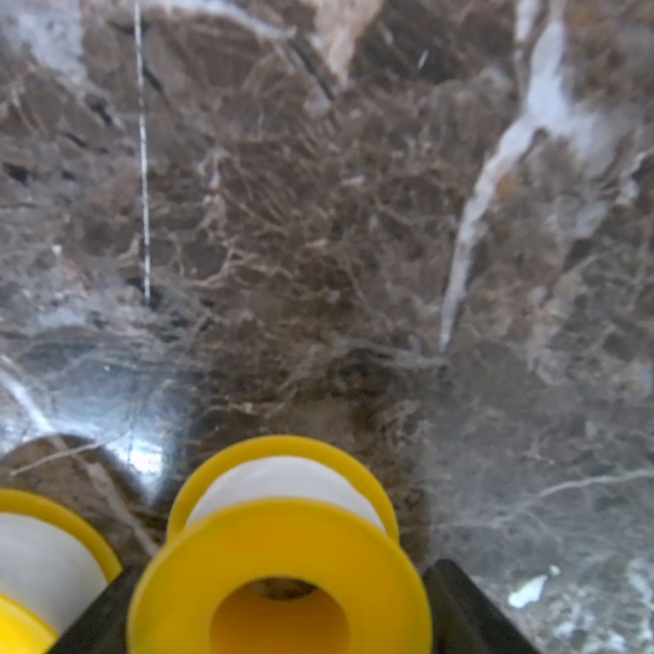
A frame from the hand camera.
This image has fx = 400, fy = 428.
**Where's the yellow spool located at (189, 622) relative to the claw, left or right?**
Left.

